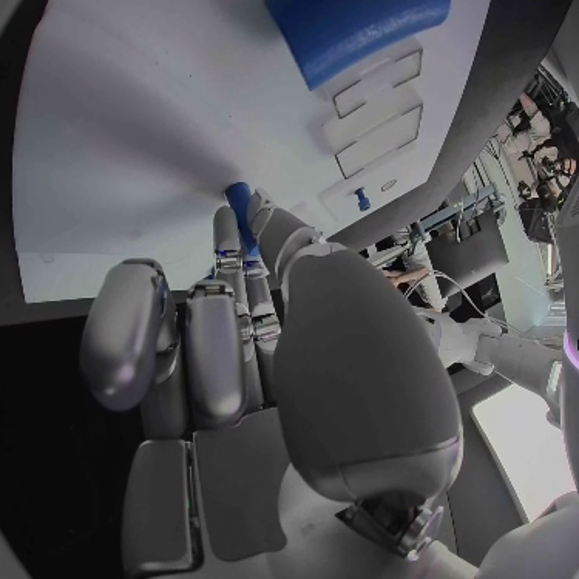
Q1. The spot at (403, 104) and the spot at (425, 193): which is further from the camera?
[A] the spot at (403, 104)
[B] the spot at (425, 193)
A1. [B] the spot at (425, 193)

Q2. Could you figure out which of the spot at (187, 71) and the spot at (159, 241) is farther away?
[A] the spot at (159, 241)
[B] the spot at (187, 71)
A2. [A] the spot at (159, 241)

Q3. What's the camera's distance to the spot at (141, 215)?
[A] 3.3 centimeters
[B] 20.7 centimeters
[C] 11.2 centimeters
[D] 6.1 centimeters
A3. [C] 11.2 centimeters

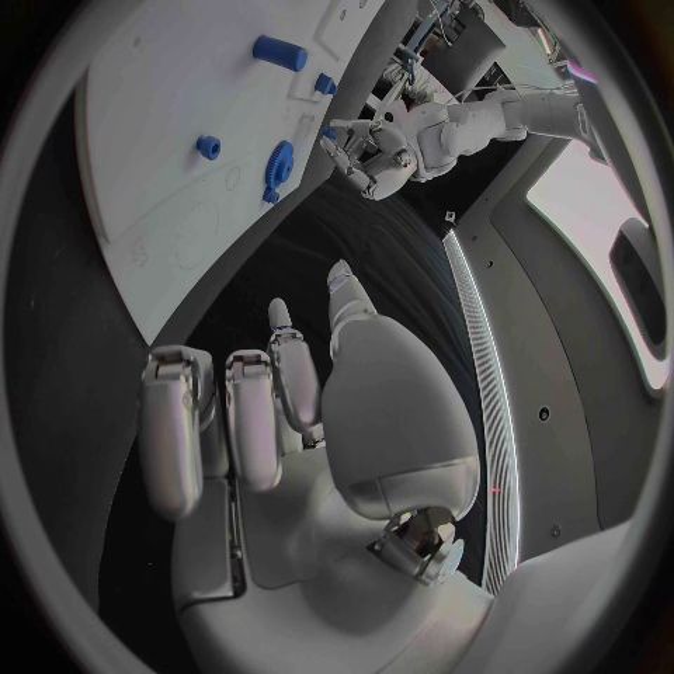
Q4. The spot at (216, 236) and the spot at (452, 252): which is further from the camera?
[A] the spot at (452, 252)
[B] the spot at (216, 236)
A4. [A] the spot at (452, 252)

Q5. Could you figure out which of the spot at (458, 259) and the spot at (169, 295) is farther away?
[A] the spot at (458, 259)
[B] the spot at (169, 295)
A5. [A] the spot at (458, 259)

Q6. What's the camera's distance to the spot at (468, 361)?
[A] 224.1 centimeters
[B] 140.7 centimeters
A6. [B] 140.7 centimeters

